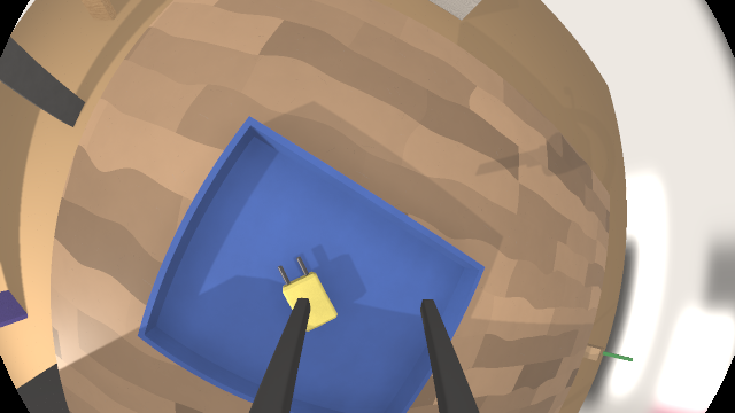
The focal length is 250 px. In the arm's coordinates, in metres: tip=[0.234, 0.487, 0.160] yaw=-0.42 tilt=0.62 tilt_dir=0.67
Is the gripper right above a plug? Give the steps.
Plug: at (309, 290)
Going straight down, the gripper lands at: (330, 272)
Error right in the image ≈ -0.022 m
Error up in the image ≈ -0.013 m
Image right, in the arm's axes = (cos(yaw), sin(yaw)) = (cos(-0.42), sin(-0.42)) = (0.913, -0.408)
Image up, in the arm's axes = (-sin(yaw), cos(yaw)) = (0.408, 0.913)
Move = error right × image right + error up × image up = -0.022 × (0.913, -0.408) + (-0.013) × (0.408, 0.913) = (-0.025, -0.003) m
Goal = tip + move = (0.234, 0.487) + (-0.025, -0.003) = (0.209, 0.484) m
Distance to move = √((-0.025)² + (-0.003)²) = 0.025 m
Lined up (within 0.02 m)? 0.025 ≥ 0.02, so no
